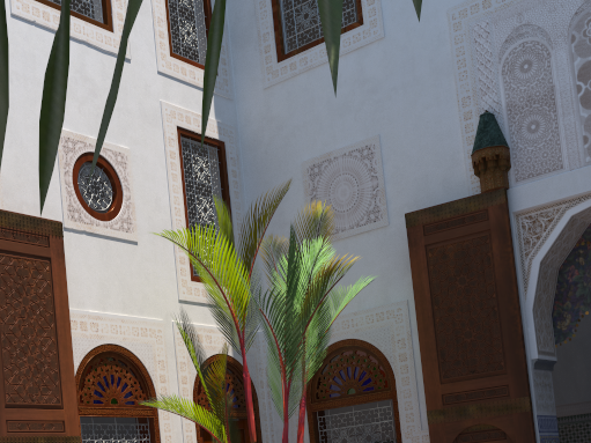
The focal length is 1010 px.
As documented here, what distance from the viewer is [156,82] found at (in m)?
6.40

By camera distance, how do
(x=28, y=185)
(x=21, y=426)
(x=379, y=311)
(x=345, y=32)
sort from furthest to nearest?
(x=345, y=32) > (x=379, y=311) > (x=28, y=185) > (x=21, y=426)

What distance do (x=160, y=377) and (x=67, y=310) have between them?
31.6 inches

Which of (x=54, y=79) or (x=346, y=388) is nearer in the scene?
(x=54, y=79)

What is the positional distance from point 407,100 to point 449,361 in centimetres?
158

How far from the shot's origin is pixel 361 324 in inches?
243

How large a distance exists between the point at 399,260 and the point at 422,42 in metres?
1.25

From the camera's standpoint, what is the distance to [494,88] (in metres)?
5.96

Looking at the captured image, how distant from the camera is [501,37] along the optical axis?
5985mm

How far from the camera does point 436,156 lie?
6.09 m

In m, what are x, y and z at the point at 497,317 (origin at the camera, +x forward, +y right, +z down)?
(5.60, 1.08, 0.52)

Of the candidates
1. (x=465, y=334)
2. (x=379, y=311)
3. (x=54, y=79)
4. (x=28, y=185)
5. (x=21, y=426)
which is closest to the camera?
(x=54, y=79)

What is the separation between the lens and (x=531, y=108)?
5.81 m

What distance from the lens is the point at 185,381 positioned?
590 centimetres

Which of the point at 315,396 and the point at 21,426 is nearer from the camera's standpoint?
the point at 21,426

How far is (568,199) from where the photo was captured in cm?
560

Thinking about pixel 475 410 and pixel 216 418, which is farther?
pixel 475 410

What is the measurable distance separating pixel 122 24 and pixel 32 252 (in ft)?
5.73

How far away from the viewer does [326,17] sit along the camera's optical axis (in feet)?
4.65

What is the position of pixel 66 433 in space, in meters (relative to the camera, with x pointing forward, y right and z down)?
(4.96, -1.15, 1.05)

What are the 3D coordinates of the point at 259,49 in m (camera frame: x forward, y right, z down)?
(6.98, -0.25, -1.09)

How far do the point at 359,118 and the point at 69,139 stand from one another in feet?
5.91

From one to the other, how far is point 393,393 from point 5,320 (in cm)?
235
